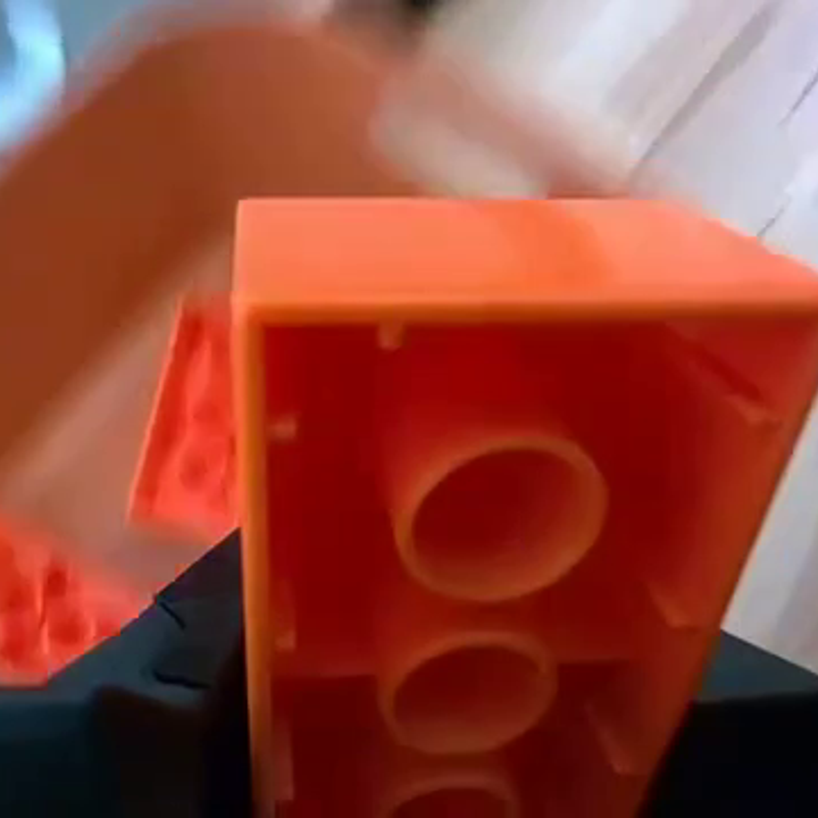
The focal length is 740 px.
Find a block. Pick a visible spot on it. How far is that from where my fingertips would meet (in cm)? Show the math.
Where the fingertips would meet: pixel (377, 544), depth: about 11.0 cm
Block: pixel (532, 366), depth: about 4.9 cm
Ahead = object depth - fingertip depth = 4.9 - 11.0 = -6.1 cm
Right of the fingertips: about 0.5 cm
Down from the fingertips: about -2.2 cm
Distance = sqrt(ahead^2 + right^2 + down^2) = sqrt((-6.1)^2 + 0.5^2 + (-2.2)^2) = 6.5 cm
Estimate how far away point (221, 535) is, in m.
0.191
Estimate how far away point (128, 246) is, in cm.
21.3
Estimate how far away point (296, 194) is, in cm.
21.0
